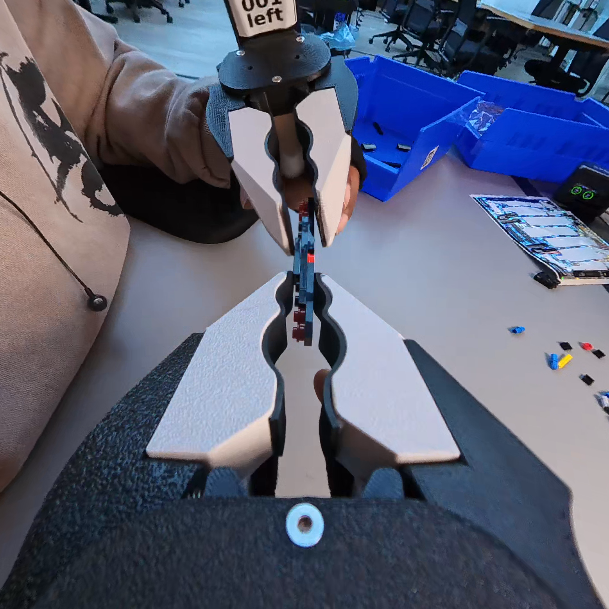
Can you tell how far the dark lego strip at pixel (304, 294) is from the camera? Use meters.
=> About 0.132 m.
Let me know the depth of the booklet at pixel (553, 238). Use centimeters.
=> About 43.8 cm.
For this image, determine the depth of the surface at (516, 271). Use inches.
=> About 15.1 in.
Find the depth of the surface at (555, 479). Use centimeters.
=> About 21.9 cm.
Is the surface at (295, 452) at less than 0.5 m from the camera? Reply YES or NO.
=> YES.
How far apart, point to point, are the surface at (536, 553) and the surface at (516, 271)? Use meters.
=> About 0.410 m.
